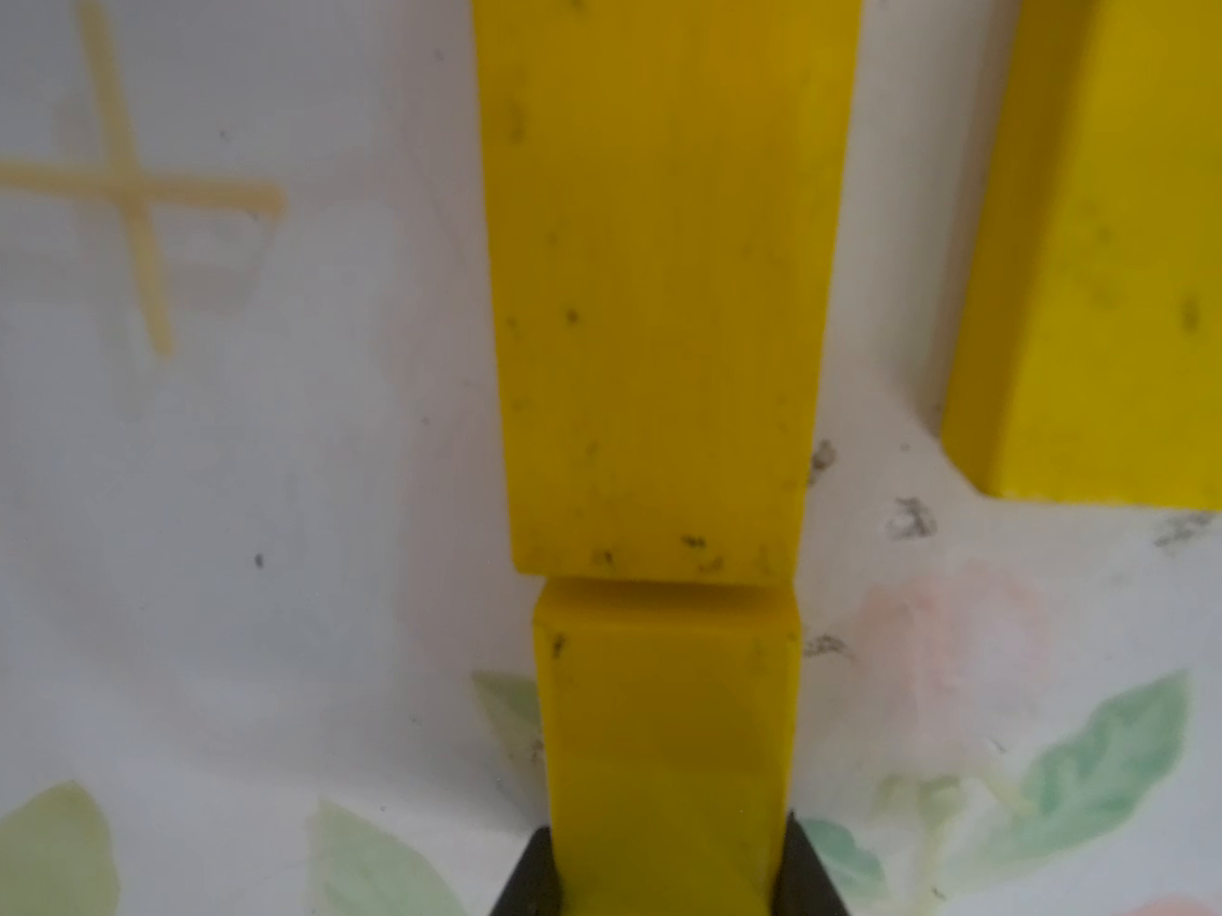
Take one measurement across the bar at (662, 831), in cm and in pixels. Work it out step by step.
Actual size ≈ 2.9 cm
Edge pixels: (551, 831), (783, 831)
Apparent size = 783 - 551 = 232 px
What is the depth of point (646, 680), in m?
0.068
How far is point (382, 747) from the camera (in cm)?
9.6
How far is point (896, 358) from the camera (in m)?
0.068
